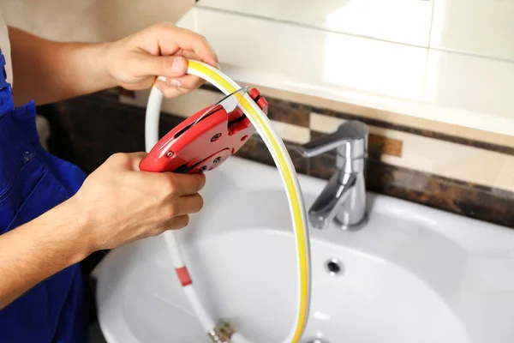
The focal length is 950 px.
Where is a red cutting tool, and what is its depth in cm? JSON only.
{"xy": [205, 138], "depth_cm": 89.3}
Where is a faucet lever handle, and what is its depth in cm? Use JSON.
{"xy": [339, 140], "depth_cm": 103.2}
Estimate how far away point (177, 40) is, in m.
0.985
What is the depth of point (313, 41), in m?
1.056
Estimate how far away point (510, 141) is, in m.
1.049
